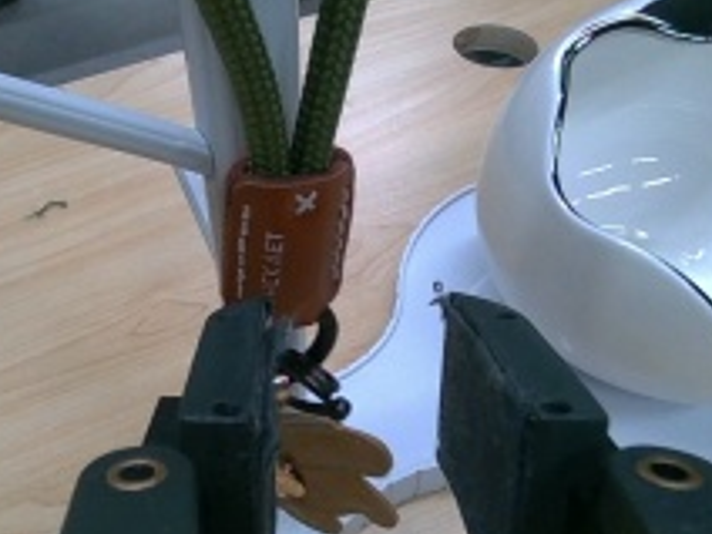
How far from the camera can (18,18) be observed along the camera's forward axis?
1.700m

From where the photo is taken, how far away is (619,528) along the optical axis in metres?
0.069

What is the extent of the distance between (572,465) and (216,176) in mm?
81

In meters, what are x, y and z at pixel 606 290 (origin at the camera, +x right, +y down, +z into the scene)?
(0.067, 0.007, 0.205)

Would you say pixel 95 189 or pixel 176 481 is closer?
pixel 176 481

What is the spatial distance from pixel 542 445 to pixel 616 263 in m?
0.133

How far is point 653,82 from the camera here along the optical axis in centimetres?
27.6

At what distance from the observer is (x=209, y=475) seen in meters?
0.073

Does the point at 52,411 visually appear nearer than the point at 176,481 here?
No

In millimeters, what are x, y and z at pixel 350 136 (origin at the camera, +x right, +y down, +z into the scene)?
(-4, -65, 373)

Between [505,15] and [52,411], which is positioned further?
[505,15]

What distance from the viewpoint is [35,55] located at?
1588mm

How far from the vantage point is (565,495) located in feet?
0.256

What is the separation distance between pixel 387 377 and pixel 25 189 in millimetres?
197

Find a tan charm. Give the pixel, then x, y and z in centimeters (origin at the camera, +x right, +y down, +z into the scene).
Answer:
[337, 468], at (-0.5, 5.0, 17.7)

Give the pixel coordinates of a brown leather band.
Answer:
(290, 230)

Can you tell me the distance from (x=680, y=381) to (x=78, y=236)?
23.9 centimetres

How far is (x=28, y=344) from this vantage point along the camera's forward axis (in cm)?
26.8

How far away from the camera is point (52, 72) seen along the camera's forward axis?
60.75 inches
